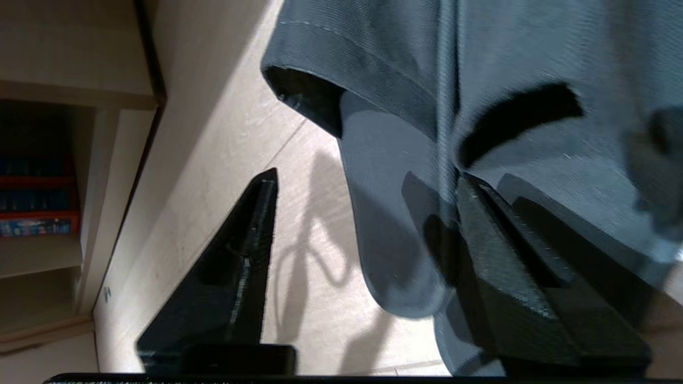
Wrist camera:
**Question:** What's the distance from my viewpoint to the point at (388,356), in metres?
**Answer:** 0.227 m

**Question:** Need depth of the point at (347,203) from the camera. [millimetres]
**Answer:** 244 mm

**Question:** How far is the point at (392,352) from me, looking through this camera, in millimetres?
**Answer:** 223 mm

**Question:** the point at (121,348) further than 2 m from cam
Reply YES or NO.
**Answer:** NO

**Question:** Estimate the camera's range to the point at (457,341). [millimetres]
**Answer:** 152 mm

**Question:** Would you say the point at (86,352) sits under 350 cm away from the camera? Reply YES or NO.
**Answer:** YES

